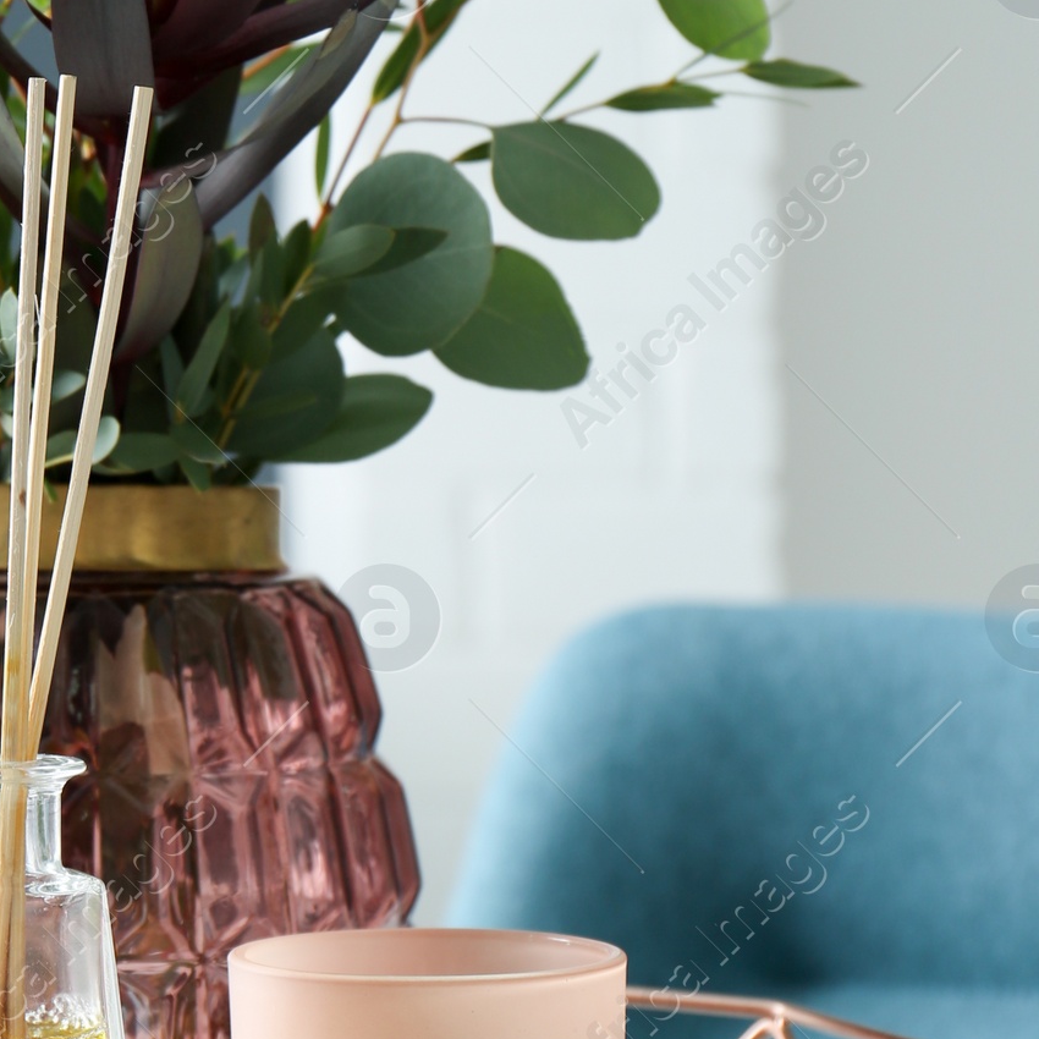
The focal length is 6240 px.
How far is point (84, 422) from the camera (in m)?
1.20
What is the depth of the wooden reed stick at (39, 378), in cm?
119.5
